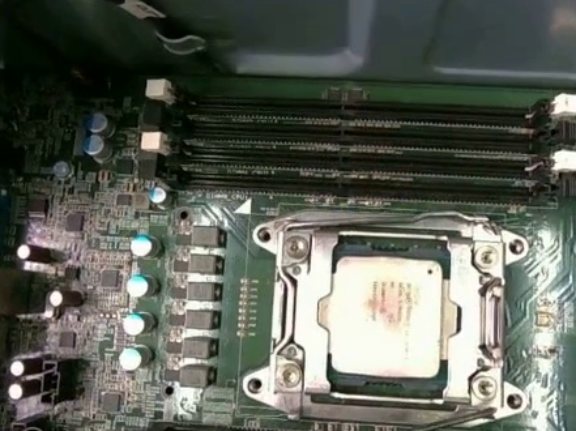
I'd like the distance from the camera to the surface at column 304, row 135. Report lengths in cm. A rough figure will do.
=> Around 20cm.
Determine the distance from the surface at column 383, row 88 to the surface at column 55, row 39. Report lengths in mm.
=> ~120mm
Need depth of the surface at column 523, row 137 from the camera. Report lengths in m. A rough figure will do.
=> It's 0.19m away.
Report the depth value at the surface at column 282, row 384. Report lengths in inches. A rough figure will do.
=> I'd estimate 7in.
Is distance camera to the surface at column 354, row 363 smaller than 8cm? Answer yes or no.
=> no
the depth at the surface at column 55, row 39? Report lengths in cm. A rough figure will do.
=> Approximately 19cm.
